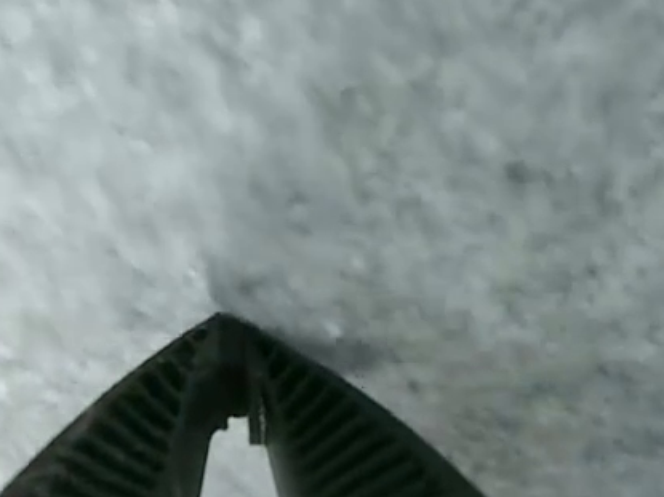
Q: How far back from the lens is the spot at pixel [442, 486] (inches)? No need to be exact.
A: 4 inches
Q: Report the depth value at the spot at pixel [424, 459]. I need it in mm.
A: 98 millimeters
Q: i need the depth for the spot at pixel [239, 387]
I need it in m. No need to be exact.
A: 0.12 meters
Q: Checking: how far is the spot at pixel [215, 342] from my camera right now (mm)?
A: 119 millimeters
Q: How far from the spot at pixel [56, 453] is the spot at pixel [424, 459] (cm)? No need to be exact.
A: 5 centimeters
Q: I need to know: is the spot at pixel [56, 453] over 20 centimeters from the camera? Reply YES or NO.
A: NO
